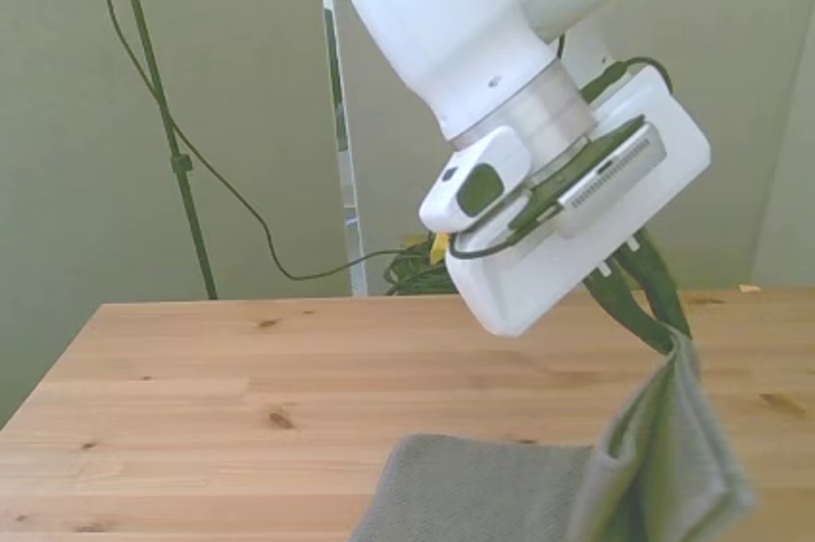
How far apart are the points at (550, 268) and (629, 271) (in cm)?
6.2
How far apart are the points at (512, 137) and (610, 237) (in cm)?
10.2
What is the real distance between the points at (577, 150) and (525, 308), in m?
0.106
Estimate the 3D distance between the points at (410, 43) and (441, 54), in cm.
2.0
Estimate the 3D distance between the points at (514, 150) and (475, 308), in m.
0.102
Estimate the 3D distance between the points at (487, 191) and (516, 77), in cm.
6.8
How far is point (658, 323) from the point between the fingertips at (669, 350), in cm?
3.0
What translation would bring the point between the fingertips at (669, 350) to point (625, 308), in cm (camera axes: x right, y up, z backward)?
-3.9, 2.9, 2.6
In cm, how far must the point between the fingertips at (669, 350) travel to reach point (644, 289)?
5.6
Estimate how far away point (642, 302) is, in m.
0.530
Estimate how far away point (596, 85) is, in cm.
50.4
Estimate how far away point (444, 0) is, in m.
0.434
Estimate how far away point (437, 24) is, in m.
0.438
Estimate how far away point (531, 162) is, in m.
0.465
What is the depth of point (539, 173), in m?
0.480
